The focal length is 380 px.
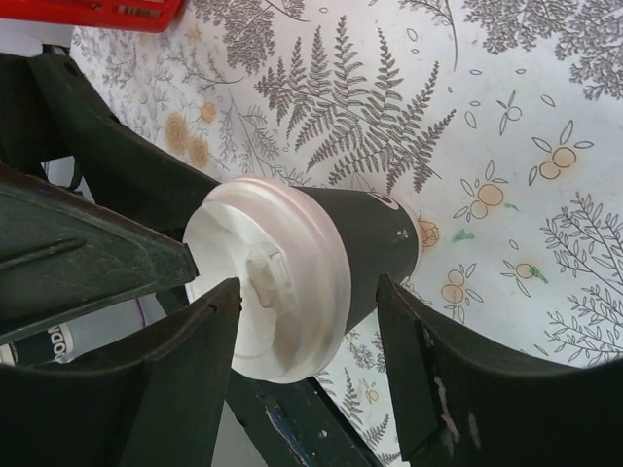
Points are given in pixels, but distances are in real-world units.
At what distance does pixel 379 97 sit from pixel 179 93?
0.710 feet

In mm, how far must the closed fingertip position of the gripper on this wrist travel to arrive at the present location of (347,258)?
20

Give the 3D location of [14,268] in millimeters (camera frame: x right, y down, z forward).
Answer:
(-96, 10, 122)

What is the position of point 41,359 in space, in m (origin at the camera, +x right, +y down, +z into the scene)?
(-0.481, 0.216, 0.672)

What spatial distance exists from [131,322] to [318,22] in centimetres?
45.3

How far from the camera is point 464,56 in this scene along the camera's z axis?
19.7 centimetres

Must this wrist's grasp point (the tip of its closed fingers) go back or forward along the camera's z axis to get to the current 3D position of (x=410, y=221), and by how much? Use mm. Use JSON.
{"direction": "forward", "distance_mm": 80}

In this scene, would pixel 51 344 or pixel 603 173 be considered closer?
pixel 603 173

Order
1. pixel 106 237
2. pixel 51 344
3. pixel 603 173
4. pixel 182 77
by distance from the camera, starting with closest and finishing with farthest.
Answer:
pixel 106 237 < pixel 603 173 < pixel 182 77 < pixel 51 344

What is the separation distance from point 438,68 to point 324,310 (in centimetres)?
14.9

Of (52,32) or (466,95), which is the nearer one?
(466,95)

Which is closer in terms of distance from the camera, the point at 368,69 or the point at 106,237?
the point at 106,237

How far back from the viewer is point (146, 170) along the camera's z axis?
0.20 meters

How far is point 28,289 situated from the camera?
0.409 feet

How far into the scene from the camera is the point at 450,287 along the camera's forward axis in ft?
0.73

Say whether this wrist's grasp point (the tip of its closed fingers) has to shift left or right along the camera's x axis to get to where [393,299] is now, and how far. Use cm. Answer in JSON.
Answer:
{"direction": "right", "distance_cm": 2.8}

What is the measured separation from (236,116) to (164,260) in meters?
0.22

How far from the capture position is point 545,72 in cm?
17.7

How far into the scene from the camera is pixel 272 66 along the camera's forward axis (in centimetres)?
28.2

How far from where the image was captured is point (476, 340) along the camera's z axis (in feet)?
0.28

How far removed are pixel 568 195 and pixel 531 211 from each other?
0.058ft

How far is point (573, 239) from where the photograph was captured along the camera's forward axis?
181mm

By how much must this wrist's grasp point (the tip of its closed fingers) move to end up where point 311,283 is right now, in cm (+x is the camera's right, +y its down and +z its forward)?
(0.1, -0.2, -0.7)

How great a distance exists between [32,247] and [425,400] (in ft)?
0.41

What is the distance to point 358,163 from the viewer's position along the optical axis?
249 millimetres

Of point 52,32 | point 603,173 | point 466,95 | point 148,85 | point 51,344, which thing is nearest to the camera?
point 603,173

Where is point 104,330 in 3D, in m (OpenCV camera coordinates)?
(-0.327, 0.146, 0.599)
